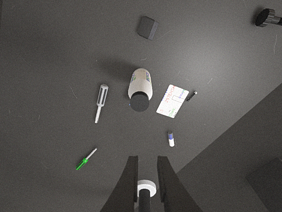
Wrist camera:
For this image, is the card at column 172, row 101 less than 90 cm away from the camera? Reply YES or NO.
YES.
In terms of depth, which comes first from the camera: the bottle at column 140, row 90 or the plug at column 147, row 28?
The bottle.
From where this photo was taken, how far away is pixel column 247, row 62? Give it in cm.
30.7 cm.
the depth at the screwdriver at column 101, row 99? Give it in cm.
33.6 cm.
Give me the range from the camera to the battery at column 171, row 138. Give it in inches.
15.7 in.
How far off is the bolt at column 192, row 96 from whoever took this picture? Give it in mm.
341 mm.
